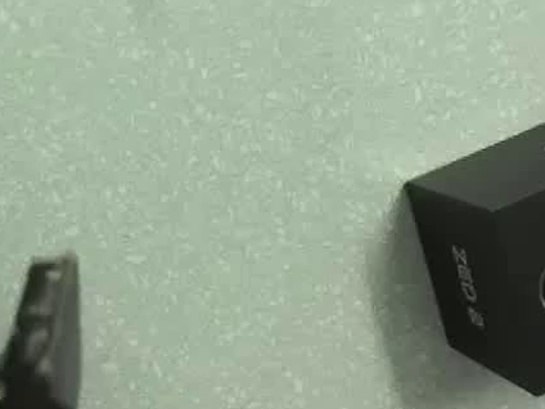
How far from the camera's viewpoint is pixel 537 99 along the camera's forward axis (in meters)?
0.536

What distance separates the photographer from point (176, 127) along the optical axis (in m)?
0.462

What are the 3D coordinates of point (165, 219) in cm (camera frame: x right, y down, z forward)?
(-5.4, 0.7, 46.9)

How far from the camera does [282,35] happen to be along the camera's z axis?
47.2 centimetres

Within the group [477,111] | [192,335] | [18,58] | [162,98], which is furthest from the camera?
[477,111]

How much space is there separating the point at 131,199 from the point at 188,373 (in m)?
0.098

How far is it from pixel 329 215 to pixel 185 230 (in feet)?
0.258

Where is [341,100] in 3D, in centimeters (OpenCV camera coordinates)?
(3.4, -5.3, 49.2)

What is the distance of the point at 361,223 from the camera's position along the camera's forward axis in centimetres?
51.1

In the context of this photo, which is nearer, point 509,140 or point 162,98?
point 162,98

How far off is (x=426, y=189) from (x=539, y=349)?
0.094 metres

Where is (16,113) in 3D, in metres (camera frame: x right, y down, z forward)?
(-0.120, -0.043, 0.430)

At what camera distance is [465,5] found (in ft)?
1.664

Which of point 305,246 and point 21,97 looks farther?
point 305,246

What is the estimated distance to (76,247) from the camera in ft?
1.492

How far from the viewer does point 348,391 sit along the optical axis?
1.735ft

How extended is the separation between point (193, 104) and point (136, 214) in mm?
61

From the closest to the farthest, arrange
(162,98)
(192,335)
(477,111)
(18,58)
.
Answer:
(18,58) → (162,98) → (192,335) → (477,111)

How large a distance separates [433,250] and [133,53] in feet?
0.628

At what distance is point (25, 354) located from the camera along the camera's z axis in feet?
0.405

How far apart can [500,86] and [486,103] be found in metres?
0.012

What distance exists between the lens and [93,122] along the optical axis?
44.5 cm

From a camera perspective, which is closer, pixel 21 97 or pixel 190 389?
pixel 21 97
